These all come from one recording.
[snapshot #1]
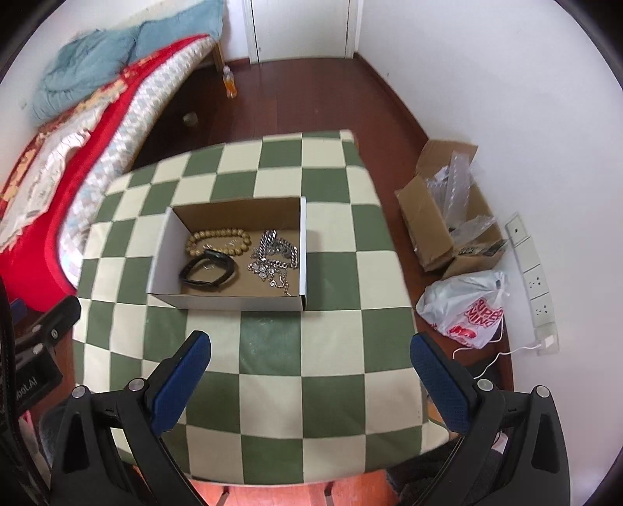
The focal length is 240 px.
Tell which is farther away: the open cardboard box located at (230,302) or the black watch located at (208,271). black watch
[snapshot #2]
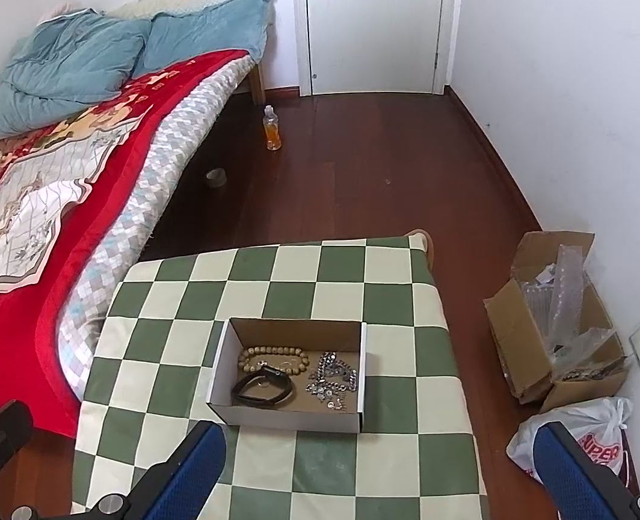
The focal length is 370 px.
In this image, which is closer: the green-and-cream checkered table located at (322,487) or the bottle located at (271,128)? green-and-cream checkered table
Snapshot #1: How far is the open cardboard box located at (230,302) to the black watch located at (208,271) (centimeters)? 8.8
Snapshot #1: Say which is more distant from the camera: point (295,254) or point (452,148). point (452,148)
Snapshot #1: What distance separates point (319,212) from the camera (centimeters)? 35.5
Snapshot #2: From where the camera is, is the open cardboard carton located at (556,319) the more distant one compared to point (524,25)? Nope
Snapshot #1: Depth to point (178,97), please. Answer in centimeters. 134.8
